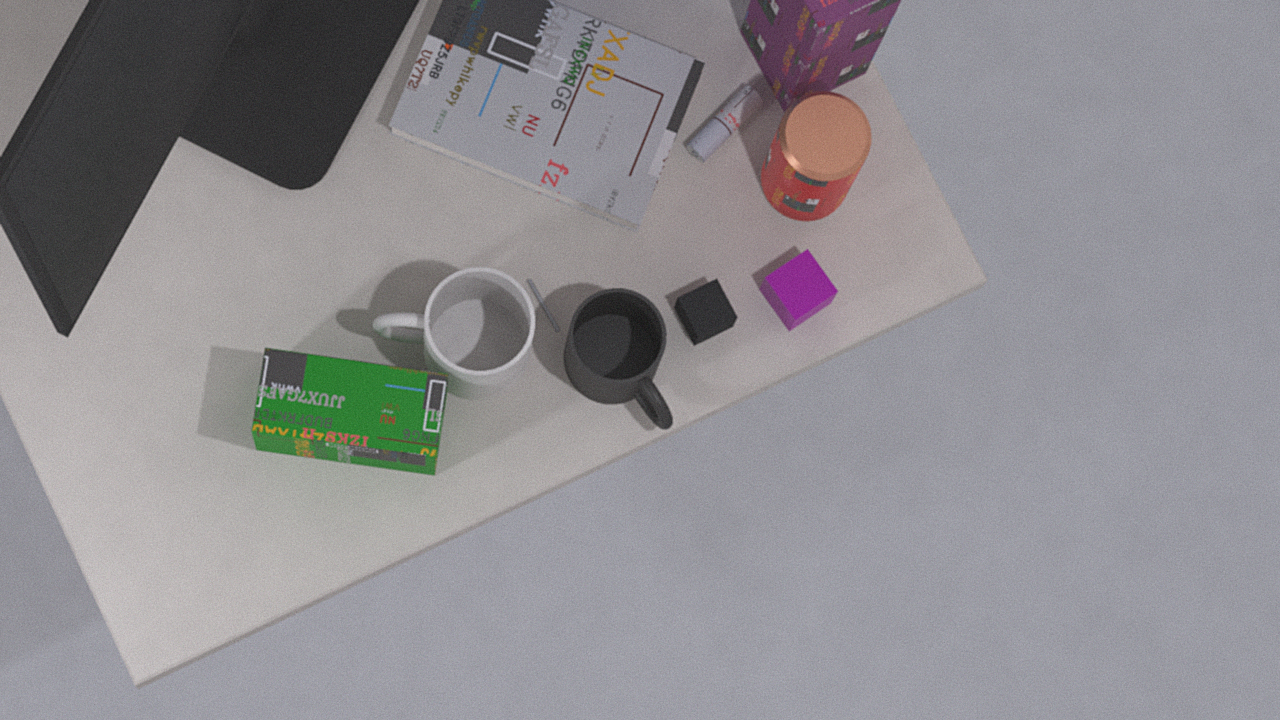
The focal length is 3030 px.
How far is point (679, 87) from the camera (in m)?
2.243
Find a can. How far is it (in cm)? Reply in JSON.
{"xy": [815, 155], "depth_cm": 213.6}
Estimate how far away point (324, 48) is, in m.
2.243
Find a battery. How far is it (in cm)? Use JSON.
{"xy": [724, 124], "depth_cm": 224.5}
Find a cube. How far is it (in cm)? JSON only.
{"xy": [705, 312], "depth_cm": 219.9}
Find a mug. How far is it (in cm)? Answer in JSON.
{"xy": [618, 351], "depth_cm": 221.7}
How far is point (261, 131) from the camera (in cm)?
222.6
